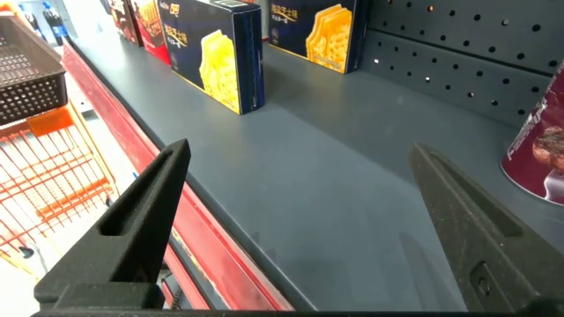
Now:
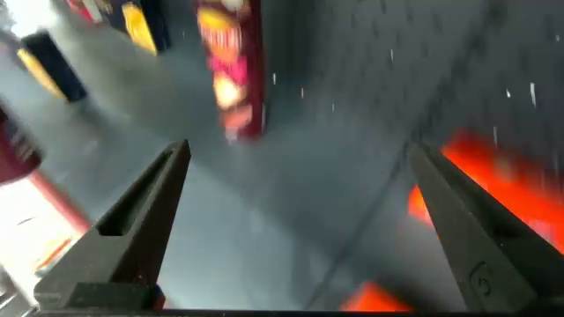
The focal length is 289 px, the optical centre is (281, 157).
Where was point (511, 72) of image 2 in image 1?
out of view
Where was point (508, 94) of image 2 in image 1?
out of view
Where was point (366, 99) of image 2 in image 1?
out of view
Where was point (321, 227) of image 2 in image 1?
out of view
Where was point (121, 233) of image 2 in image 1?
on the gripper
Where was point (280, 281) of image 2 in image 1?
out of view
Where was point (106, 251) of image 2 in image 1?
on the gripper
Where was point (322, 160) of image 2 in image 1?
out of view
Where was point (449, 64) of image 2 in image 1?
out of view
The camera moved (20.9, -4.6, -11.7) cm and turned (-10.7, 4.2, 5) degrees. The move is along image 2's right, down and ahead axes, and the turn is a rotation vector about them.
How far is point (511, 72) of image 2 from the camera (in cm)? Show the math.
In image 1: out of view, so can't triangulate
Estimated depth ≈ 26.4 cm
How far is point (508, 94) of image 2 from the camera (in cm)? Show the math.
In image 1: out of view, so can't triangulate
Estimated depth ≈ 27.7 cm
